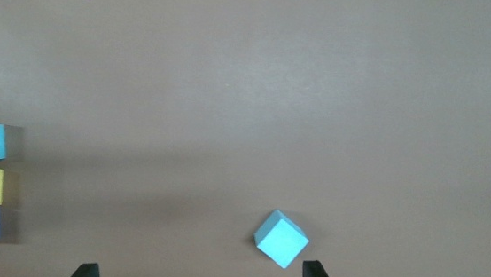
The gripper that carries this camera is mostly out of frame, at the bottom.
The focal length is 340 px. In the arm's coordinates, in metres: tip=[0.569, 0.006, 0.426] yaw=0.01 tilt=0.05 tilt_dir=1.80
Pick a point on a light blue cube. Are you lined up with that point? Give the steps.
Light blue cube: at (279, 237)
Going straight down, the gripper lands at: (219, 157)
Error right in the image ≈ 0.096 m
Error up in the image ≈ -0.124 m
Image right, in the arm's axes = (cos(yaw), sin(yaw)) = (cos(0.01), sin(0.01)) = (1.000, 0.010)
Image up, in the arm's axes = (-sin(yaw), cos(yaw)) = (-0.010, 1.000)
Move = error right · image right + error up · image up = 0.096 · (1.000, 0.010) + (-0.124) · (-0.010, 1.000) = (0.097, -0.123) m
Goal = tip + move = (0.569, 0.006) + (0.097, -0.123) = (0.666, -0.117) m
Length of the move = √(0.097² + (-0.123)²) = 0.157 m
Lined up (within 0.02 m)? 0.157 ≥ 0.02, so no
